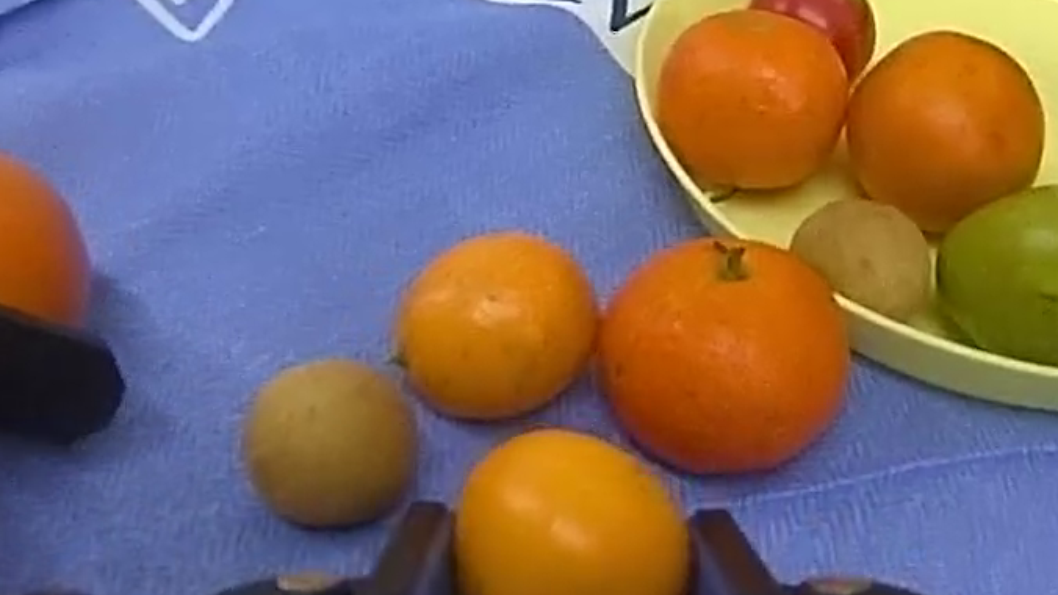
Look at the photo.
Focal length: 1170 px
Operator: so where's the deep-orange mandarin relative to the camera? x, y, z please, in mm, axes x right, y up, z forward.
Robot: (26, -16, 175)
